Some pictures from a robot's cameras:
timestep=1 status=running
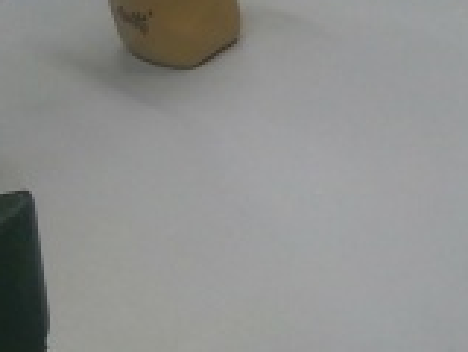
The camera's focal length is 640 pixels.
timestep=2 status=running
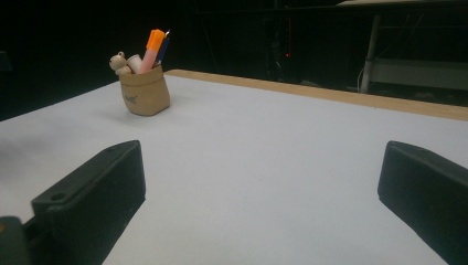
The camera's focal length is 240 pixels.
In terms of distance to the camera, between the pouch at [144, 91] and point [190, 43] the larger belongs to point [190, 43].
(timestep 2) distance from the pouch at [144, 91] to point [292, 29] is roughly one hundred eighty-nine centimetres
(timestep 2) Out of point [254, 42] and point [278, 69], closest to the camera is point [254, 42].
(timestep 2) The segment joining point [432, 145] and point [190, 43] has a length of one hundred thirty-four centimetres.
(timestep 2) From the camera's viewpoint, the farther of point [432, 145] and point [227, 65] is point [227, 65].
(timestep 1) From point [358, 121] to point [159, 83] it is thirteen centimetres.
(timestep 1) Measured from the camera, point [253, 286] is twenty-five centimetres away.
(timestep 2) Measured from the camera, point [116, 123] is forty-two centimetres away.
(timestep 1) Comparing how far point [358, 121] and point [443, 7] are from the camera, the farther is point [443, 7].
